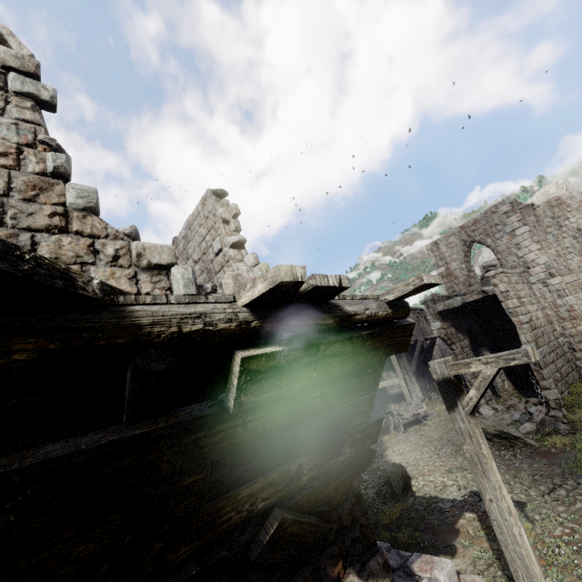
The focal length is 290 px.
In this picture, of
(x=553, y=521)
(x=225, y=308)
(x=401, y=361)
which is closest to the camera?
(x=225, y=308)

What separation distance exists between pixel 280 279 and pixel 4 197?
3.66 meters

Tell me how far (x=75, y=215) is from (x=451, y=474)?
13762mm

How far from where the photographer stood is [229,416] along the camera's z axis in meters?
2.37

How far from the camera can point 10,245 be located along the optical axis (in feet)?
3.76

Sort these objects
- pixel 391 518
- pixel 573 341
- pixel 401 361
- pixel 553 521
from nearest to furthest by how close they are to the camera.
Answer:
pixel 553 521
pixel 391 518
pixel 573 341
pixel 401 361

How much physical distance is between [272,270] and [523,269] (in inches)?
830

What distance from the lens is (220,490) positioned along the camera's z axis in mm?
2604

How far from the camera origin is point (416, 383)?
25406 millimetres

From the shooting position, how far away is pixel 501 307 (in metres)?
18.5

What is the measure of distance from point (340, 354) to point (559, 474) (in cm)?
1055

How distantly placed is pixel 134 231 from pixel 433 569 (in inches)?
325

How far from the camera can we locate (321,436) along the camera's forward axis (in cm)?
345

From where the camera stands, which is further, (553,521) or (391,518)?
(391,518)

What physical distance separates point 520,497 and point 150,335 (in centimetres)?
1143

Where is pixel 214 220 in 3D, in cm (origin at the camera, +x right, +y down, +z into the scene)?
(-205, -188, 777)

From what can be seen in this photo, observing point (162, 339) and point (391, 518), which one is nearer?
point (162, 339)

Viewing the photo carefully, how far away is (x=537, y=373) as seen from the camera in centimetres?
1305

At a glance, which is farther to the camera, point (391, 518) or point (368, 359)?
point (391, 518)

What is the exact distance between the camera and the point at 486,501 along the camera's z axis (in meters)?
4.47

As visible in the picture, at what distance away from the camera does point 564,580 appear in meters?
5.68

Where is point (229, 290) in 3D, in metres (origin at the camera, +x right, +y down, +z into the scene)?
(-1.00, -0.01, 4.73)

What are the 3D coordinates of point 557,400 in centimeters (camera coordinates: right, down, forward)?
(1146, 471, 1250)
